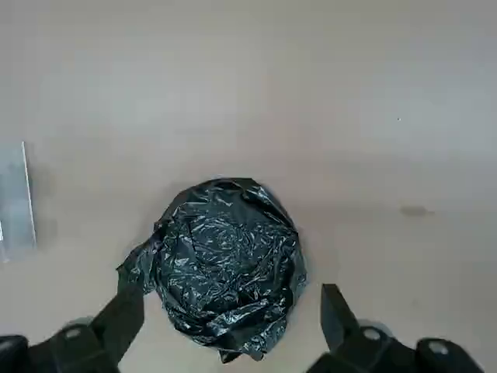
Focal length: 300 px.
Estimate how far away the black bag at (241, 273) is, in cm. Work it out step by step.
Actual span ≈ 31.7 cm
Edges: (162, 216), (291, 309)
Span in pixels = √((291 - 162)² + (309 - 216)²) = 159 px
Distance from the camera = focal length × actual span / span in pixels = 300 × 31.7 / 159 = 59.8 cm
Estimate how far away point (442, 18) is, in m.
0.541
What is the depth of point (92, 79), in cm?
58.4
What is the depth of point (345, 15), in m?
0.546
